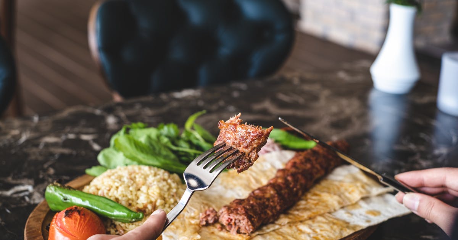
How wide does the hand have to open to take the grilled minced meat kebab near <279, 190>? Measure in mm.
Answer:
34 mm.
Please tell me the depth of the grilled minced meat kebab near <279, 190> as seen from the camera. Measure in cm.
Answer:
66.9 cm.
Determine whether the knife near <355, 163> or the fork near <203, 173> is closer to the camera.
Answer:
The fork.
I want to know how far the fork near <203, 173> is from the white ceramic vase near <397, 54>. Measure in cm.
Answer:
49.6 cm.
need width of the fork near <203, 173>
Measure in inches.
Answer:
1.0 in.
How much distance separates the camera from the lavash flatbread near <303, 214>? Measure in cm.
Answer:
66.8 cm.
